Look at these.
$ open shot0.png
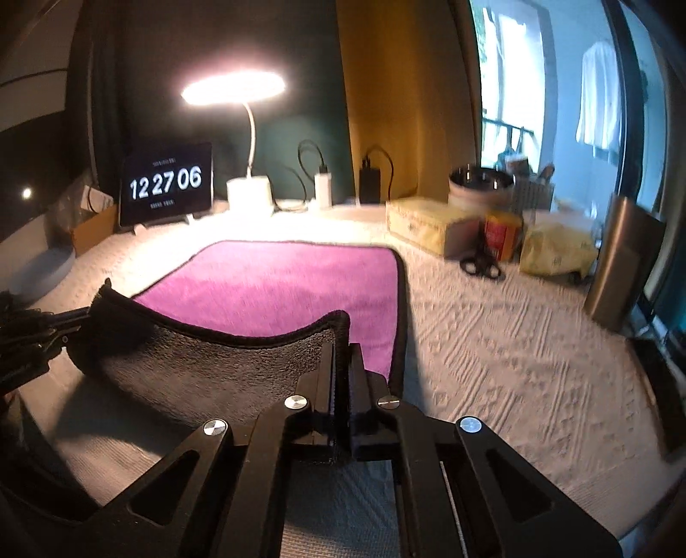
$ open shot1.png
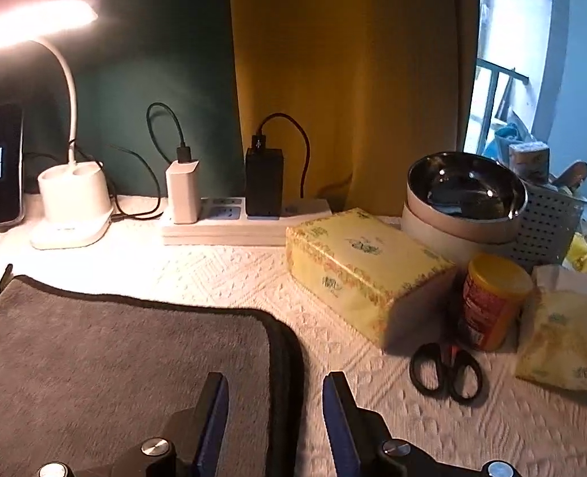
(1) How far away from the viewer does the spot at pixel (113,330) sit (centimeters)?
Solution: Relative to the camera, the spot at pixel (113,330) sits at a depth of 23.5 cm.
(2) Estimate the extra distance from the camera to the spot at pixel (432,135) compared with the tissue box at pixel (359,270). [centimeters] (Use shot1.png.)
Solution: The depth of the spot at pixel (432,135) exceeds that of the tissue box at pixel (359,270) by 11.1 cm.
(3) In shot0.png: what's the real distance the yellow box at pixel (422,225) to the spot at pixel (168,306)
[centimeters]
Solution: From the yellow box at pixel (422,225) to the spot at pixel (168,306) it is 34.4 cm.
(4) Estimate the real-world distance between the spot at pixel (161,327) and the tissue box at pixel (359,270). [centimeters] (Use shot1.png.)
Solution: Measured point to point, the spot at pixel (161,327) and the tissue box at pixel (359,270) are 15.4 cm apart.
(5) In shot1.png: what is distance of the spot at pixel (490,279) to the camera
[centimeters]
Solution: The camera depth at the spot at pixel (490,279) is 24.0 cm.
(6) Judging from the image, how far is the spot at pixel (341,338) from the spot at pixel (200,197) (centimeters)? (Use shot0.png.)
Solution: Between the spot at pixel (341,338) and the spot at pixel (200,197), the distance is 52.3 cm.
